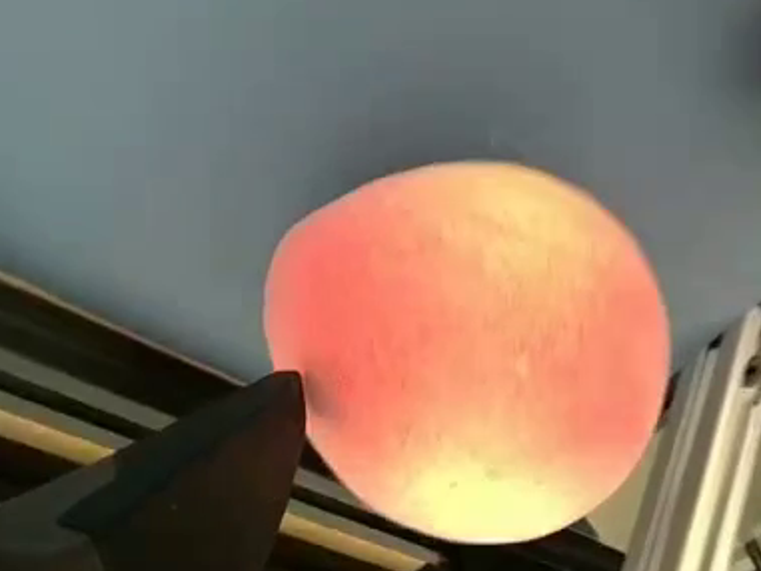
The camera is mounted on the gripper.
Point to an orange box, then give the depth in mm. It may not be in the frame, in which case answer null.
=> null
